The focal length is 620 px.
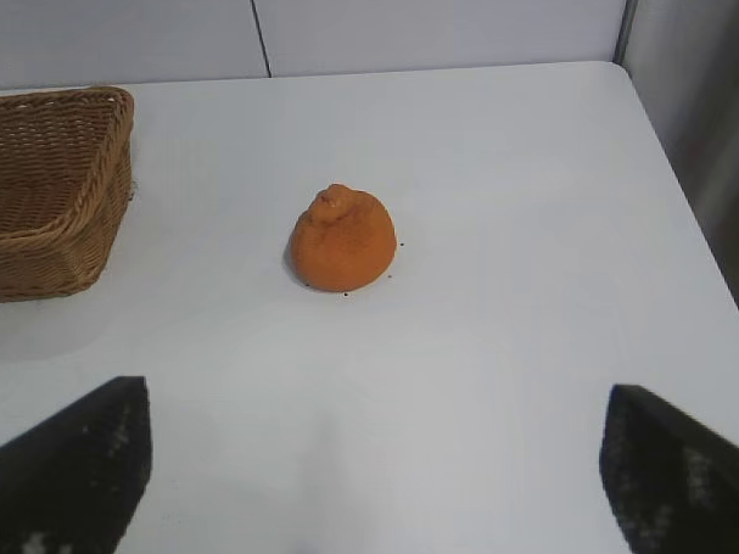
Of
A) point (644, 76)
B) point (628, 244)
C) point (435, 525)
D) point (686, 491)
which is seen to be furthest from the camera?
point (644, 76)

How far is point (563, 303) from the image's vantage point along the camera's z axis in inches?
17.64

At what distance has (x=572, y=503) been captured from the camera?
34.7cm

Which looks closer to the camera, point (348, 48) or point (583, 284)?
point (583, 284)

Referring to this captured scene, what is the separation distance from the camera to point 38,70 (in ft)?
2.38

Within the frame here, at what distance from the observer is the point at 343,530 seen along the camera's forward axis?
344 mm

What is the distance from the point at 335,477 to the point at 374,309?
0.427 ft

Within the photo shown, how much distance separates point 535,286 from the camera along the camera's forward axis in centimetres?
46.1

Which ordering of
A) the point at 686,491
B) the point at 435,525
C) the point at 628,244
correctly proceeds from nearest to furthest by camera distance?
1. the point at 686,491
2. the point at 435,525
3. the point at 628,244

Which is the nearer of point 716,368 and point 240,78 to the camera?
point 716,368

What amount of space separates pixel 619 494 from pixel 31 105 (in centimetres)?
59.7

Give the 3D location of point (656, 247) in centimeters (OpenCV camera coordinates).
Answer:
(22.2, -2.3, 48.1)

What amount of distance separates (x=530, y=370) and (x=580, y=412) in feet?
0.13

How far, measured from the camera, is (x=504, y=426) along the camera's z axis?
38.3 centimetres

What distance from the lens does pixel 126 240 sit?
522mm

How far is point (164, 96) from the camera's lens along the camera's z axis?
0.69 metres

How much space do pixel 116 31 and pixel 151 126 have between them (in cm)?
13.2

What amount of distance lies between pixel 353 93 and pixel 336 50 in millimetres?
62

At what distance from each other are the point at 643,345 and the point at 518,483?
0.451 feet

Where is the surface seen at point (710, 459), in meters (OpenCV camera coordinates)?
(0.049, 0.026, 0.091)

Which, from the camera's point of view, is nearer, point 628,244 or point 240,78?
point 628,244

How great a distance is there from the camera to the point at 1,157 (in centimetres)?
57.9

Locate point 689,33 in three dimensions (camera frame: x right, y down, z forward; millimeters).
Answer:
(321, -244, 621)
